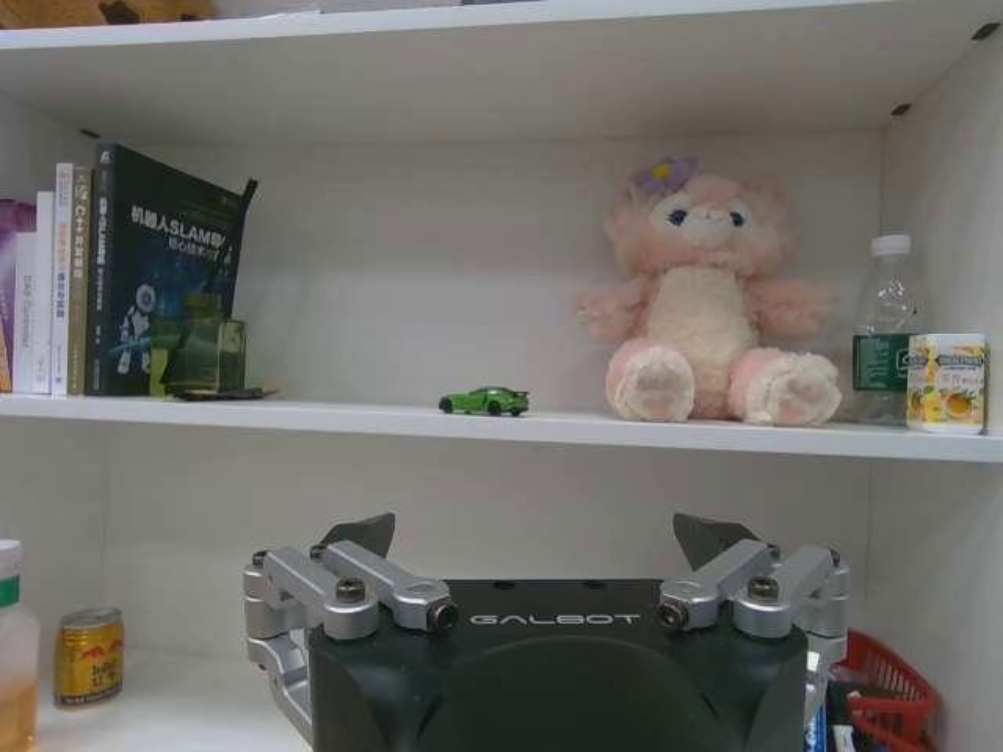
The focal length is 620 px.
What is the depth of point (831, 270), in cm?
68.1
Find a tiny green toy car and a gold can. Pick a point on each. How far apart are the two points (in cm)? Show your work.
Tiny green toy car: pixel (483, 401), depth ≈ 51.9 cm
Gold can: pixel (88, 655), depth ≈ 66.9 cm
Difference across the image ≈ 51.8 cm
Depth difference = 66.9 − 51.9 = 15.0 cm
Total distance = √(difference across the image² + depth difference²) = √(51.8² + 15.0²) = 53.9 cm
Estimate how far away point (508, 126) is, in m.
0.693
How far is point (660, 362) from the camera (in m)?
0.495
